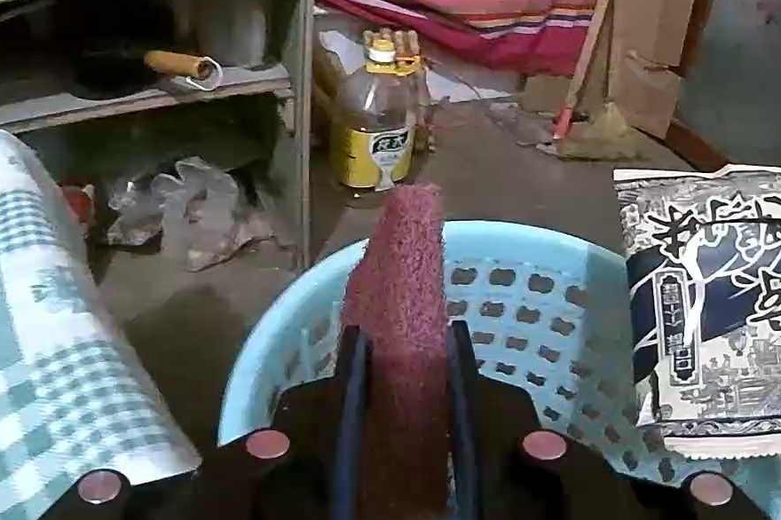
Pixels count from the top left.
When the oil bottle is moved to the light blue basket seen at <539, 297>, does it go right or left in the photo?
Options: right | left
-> right
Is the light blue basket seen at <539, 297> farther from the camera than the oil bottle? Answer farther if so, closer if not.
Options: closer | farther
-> closer
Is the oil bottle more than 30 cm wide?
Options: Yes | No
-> No
